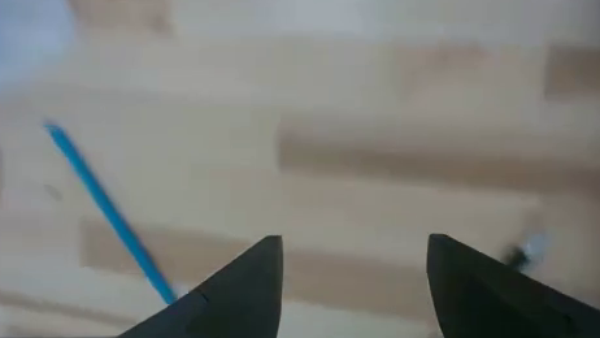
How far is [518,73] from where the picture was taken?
0.23 meters

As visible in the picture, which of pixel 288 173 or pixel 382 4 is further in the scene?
pixel 288 173

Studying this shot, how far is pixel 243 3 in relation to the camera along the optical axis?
10.55 inches

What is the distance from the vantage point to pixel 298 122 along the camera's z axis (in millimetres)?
269

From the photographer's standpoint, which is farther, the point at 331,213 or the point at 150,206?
the point at 150,206

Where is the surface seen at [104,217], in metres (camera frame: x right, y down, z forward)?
(-0.143, 0.036, 0.312)

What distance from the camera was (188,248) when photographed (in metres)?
0.30

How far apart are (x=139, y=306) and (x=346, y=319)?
154mm

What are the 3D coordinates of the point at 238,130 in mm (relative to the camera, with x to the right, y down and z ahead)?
(-40, -25, 279)

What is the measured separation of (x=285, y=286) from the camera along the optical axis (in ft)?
0.94

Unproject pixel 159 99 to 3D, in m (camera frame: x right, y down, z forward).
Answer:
(-0.095, -0.047, 0.290)

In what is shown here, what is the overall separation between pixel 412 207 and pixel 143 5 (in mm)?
219

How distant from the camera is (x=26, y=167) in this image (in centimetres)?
32.3

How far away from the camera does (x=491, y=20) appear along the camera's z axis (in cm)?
23.5

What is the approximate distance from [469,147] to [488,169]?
0.02 m

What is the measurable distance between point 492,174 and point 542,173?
0.03 m

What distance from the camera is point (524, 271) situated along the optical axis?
247 mm

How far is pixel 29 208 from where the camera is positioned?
32.7cm

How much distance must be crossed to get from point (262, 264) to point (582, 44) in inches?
9.12

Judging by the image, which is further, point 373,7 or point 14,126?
point 14,126

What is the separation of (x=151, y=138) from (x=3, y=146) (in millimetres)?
126

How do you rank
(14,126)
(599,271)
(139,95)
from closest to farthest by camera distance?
(599,271)
(139,95)
(14,126)

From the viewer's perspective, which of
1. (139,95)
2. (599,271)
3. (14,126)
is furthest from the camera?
(14,126)
